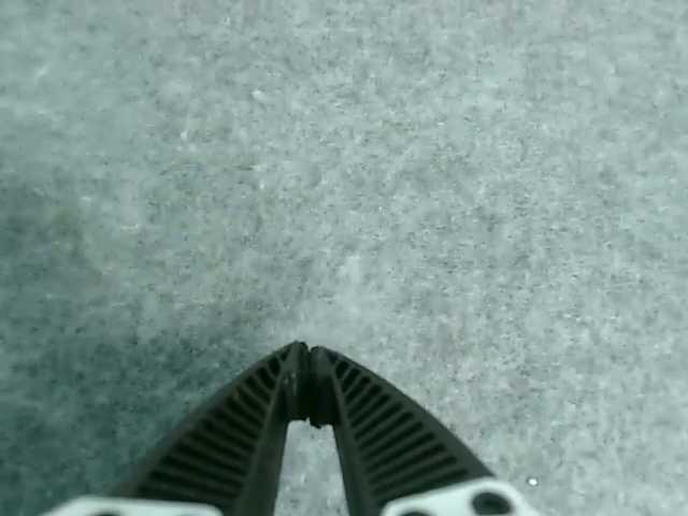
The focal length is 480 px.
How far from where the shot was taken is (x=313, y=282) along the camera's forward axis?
0.531ft

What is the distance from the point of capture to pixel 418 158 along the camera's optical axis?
7.24 inches

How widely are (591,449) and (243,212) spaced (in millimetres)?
137

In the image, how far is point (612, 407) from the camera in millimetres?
158

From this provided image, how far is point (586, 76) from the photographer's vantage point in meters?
0.208

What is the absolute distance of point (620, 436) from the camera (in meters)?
0.155

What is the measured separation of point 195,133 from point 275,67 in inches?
1.70

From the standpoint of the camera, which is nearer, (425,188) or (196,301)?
(196,301)

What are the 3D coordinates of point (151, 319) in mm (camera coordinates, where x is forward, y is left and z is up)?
(154, 65, -19)

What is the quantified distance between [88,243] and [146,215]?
0.066ft

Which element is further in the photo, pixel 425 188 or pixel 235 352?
pixel 425 188

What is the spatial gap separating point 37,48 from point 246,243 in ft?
0.380

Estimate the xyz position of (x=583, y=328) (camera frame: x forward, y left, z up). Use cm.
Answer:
(16.6, -7.7, -2.4)

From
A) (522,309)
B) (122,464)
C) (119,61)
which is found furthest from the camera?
(119,61)

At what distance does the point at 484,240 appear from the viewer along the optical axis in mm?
173

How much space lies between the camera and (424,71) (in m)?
0.200

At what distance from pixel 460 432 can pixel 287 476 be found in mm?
54

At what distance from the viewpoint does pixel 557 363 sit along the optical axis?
0.161 m

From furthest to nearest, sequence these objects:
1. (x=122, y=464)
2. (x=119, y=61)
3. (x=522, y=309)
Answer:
1. (x=119, y=61)
2. (x=522, y=309)
3. (x=122, y=464)

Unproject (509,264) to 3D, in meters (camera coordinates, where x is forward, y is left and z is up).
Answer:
(0.171, -0.054, -0.002)

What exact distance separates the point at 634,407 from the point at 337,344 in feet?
0.326

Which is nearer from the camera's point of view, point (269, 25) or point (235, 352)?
point (235, 352)

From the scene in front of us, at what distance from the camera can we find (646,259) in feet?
0.587
